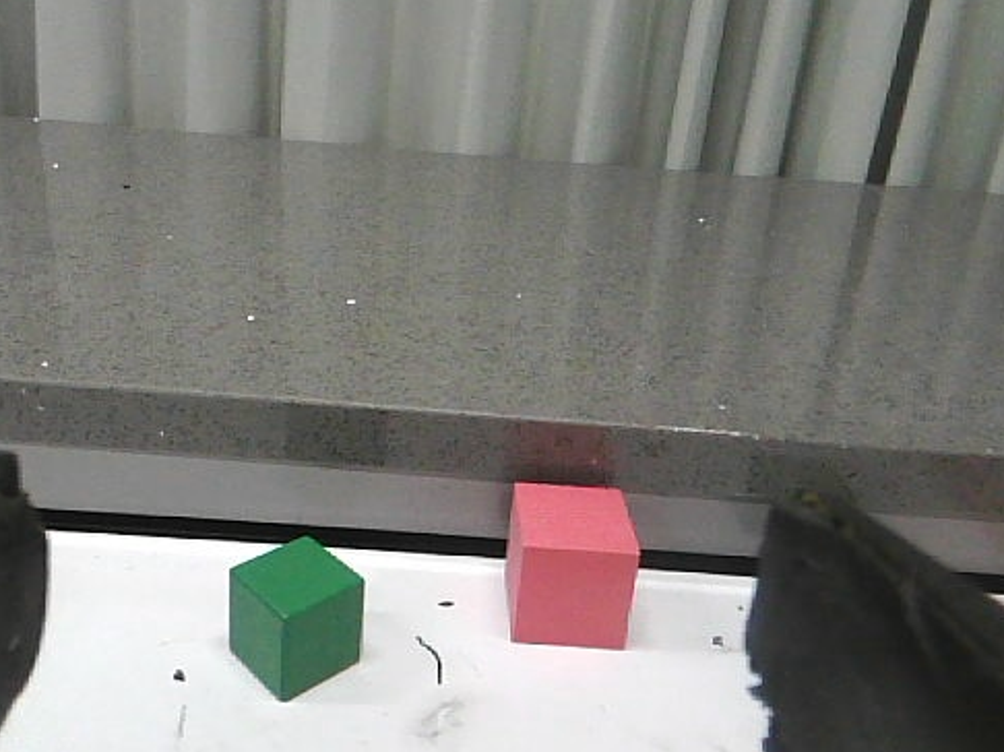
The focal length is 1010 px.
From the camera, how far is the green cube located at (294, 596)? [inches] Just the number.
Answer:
18.7
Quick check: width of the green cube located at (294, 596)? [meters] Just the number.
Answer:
0.076
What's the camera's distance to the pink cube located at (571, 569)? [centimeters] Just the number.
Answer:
51.0
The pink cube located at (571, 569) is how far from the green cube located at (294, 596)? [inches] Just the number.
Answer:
5.5
